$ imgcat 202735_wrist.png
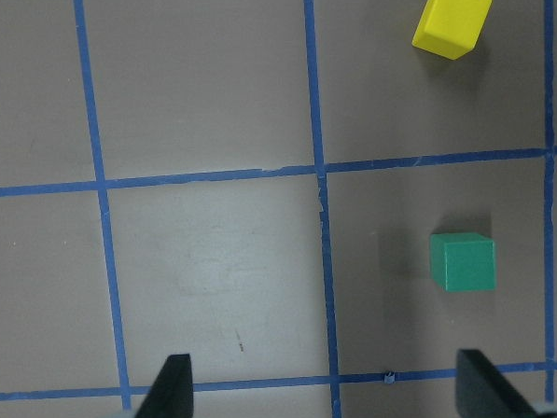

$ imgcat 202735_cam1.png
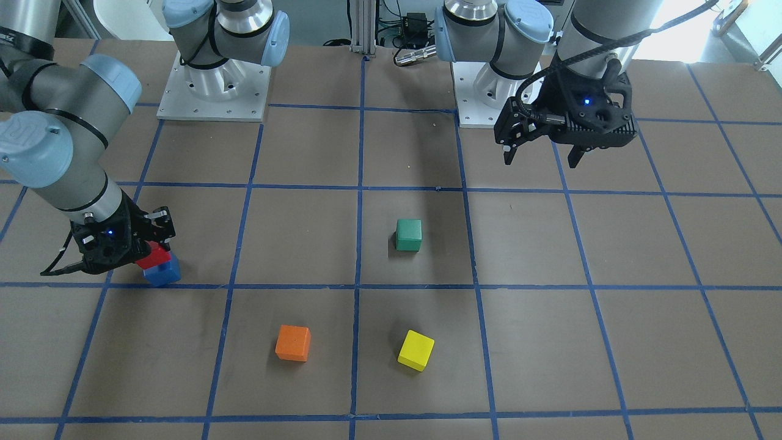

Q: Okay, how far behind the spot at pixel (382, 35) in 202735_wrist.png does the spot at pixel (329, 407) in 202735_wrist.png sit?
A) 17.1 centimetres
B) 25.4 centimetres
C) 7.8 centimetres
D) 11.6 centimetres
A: C
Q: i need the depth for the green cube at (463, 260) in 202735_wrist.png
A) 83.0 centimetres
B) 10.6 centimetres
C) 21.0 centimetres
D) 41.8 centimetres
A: D
